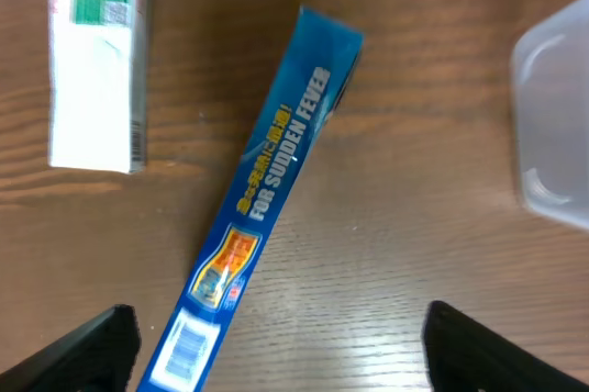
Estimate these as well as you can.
Mirror this picture across its vertical midline: is the container @ (568, 51) now left or right of centre?

left

Which half of the photo would a careless crop have to discard to lose the part of the container @ (568, 51), left or right?

right

